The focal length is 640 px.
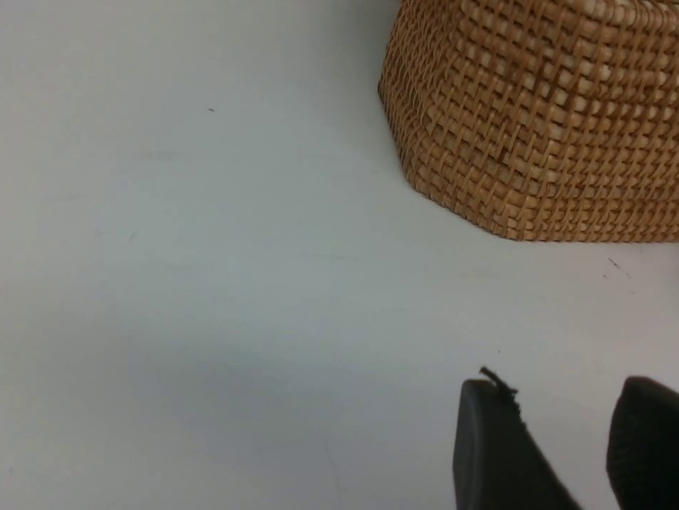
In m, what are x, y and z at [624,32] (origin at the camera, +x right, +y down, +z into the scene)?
(0.106, -0.083, 0.245)

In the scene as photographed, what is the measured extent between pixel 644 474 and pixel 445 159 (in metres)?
0.220

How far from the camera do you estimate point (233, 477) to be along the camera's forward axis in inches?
8.25

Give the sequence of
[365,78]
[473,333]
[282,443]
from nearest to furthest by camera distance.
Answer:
[282,443], [473,333], [365,78]

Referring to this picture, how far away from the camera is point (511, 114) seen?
28.0cm

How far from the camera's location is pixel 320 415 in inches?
9.24

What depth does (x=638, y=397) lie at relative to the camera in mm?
112

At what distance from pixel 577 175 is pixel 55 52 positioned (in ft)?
0.911

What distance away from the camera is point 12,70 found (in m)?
0.326

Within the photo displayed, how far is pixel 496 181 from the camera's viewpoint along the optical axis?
30.1 centimetres

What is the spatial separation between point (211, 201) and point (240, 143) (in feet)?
0.160

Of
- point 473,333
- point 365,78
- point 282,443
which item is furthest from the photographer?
point 365,78

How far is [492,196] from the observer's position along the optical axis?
30.4 cm

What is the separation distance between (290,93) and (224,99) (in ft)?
0.136

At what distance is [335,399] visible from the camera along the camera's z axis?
0.791 feet

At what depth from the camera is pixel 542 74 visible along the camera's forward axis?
0.265 m

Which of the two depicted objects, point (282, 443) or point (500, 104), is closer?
point (282, 443)

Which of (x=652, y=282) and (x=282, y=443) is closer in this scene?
(x=282, y=443)

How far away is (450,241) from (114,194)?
161 mm

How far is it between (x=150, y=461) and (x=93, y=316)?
62mm

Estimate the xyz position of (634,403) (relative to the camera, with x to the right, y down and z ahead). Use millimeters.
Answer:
(51, 26, 113)

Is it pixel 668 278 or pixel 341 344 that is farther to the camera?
pixel 668 278

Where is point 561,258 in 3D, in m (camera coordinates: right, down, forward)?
(0.113, 0.002, 0.332)
